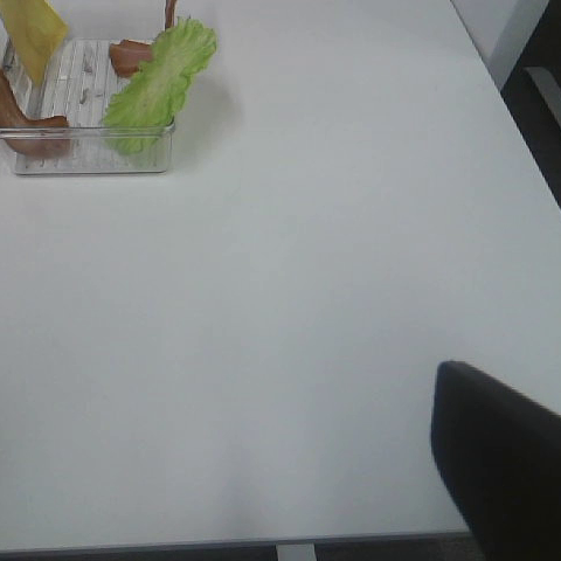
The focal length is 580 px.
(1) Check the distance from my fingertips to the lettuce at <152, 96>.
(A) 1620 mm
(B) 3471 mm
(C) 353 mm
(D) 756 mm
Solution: (C)
